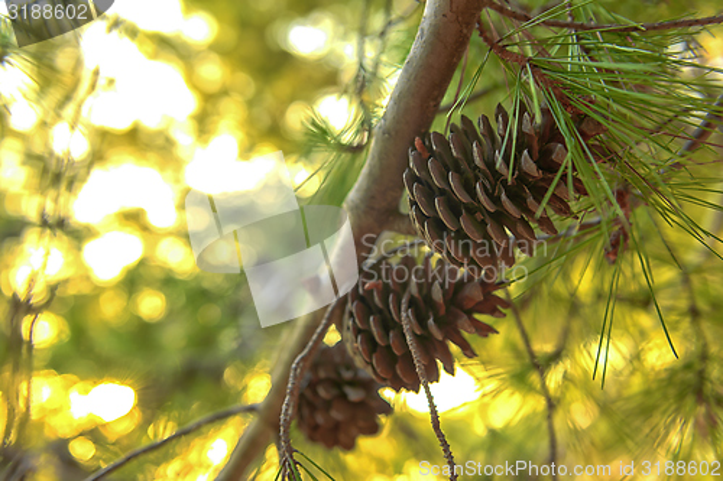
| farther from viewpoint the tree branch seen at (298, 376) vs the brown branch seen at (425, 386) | The tree branch |
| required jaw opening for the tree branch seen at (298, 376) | 5 millimeters |
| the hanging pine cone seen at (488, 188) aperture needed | 61 millimeters |
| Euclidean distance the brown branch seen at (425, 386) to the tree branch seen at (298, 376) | 73 millimeters |
